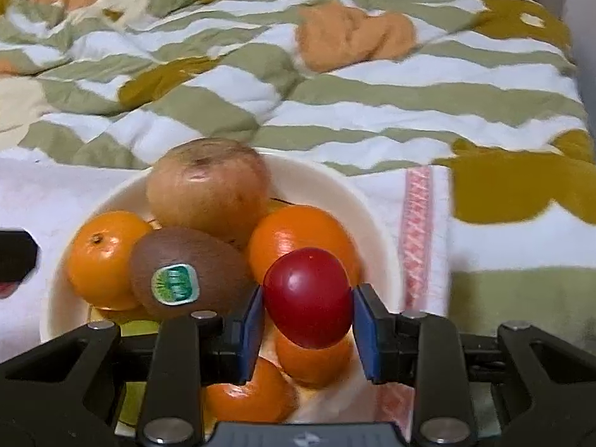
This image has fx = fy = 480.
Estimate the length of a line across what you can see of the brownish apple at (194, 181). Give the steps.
Actual size: about 7.3 cm
Endpoints: (151, 169), (270, 204)
Size in pixels = sqrt((270 - 151)^2 + (204 - 169)^2) = 124 px
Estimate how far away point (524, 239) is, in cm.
39.3
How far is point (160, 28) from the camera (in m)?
0.954
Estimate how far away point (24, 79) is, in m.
0.781
